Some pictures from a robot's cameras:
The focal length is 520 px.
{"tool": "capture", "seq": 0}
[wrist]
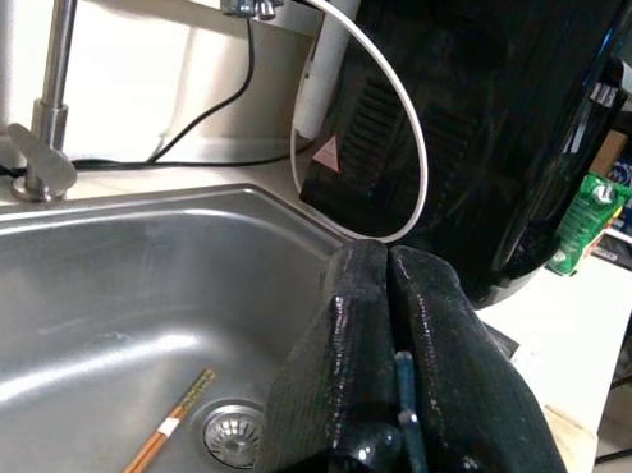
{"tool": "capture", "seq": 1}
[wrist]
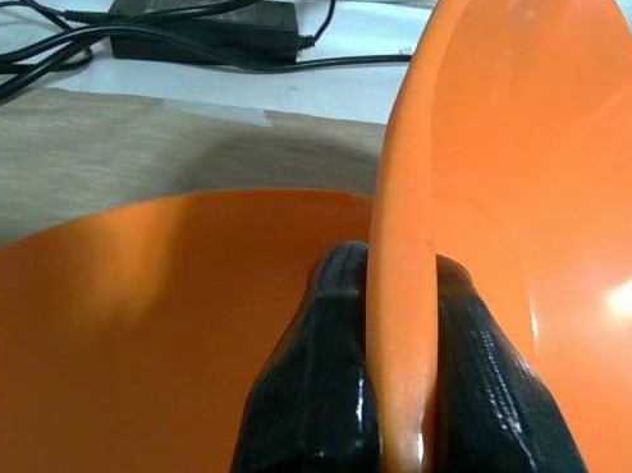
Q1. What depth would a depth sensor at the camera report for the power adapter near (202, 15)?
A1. 368 mm

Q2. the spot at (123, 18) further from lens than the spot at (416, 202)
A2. yes

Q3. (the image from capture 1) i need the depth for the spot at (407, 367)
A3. 62 mm

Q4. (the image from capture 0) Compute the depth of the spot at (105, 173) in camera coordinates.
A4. 599 mm

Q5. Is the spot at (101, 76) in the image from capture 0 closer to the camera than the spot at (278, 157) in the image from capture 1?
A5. no

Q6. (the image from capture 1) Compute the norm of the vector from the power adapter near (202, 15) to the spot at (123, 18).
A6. 54 mm

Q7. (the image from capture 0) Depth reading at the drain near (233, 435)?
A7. 577 mm

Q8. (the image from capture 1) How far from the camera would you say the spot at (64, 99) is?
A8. 327 mm

